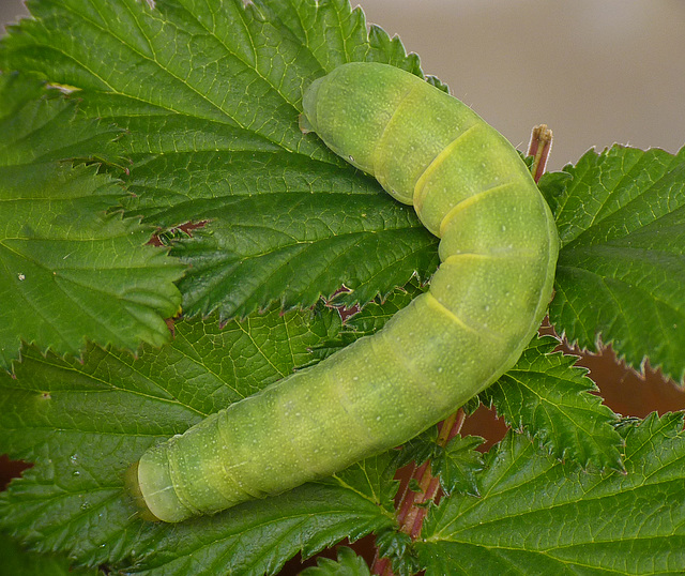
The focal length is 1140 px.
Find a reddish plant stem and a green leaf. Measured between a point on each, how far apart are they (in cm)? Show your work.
Reddish plant stem: pixel (419, 499), depth ≈ 7.3 cm
Green leaf: pixel (557, 407), depth ≈ 6.6 cm
Offset in the image plane ≈ 1.0 cm
Depth offset = 7.3 - 6.6 = 0.7 cm
Distance = √(offset in the image plane² + depth offset²) = √(1.0² + 0.7²) = 1.2 cm
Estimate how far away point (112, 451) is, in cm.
6.9
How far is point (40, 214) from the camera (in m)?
0.064
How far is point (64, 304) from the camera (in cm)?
6.3
